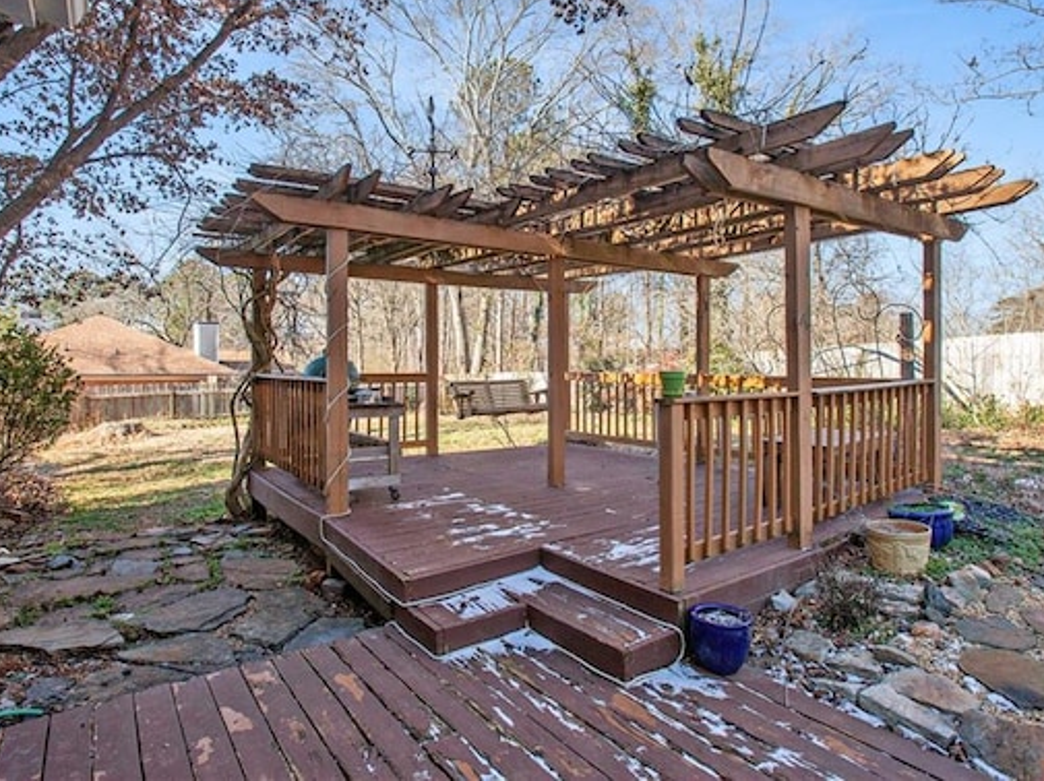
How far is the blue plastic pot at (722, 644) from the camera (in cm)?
273.8
